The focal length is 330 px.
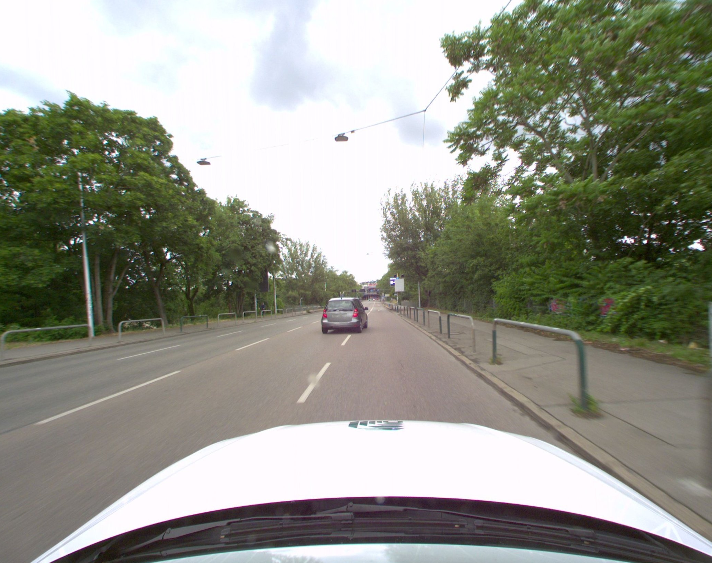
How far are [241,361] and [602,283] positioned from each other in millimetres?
11509

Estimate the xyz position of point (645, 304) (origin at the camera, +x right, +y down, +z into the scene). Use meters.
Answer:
(7.85, 0.61, 8.62)

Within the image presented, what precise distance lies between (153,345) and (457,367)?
11.9 meters

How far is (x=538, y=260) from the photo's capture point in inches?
648

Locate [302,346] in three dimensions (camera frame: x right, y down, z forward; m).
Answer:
(-1.66, 2.04, 10.58)

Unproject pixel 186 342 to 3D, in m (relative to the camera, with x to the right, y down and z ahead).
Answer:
(-6.80, 2.45, 13.73)

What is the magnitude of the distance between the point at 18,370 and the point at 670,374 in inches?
570

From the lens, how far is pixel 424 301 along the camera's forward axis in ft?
167

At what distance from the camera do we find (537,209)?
10181 millimetres

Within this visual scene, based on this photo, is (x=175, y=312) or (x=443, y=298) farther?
(x=443, y=298)

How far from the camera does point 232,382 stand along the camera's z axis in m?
6.23

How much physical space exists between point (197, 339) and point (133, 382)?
9.04m

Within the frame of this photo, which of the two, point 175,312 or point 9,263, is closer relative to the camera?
point 9,263

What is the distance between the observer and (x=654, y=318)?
8.28m

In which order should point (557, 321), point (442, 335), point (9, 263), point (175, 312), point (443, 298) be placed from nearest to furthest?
point (557, 321) → point (442, 335) → point (9, 263) → point (175, 312) → point (443, 298)

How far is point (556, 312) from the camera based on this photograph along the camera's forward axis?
13.2 m

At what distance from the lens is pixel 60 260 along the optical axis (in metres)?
19.2

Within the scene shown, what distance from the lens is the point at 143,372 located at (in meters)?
7.61

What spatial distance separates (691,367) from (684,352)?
152cm

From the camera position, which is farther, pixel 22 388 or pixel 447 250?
pixel 447 250

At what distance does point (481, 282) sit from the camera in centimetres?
2378

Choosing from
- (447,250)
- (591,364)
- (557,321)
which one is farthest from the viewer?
(447,250)

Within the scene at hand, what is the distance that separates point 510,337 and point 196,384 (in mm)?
8915
